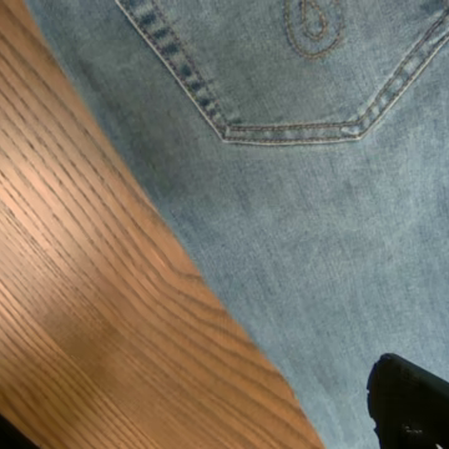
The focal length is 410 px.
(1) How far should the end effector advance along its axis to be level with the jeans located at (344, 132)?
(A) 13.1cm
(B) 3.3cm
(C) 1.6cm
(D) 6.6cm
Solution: (A)
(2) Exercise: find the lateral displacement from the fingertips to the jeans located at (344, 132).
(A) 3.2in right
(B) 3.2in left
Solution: (A)
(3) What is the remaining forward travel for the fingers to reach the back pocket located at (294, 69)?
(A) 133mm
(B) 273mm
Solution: (A)
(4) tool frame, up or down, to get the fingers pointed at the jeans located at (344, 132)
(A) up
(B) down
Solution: (A)
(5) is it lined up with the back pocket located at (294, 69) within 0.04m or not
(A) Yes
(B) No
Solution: (B)
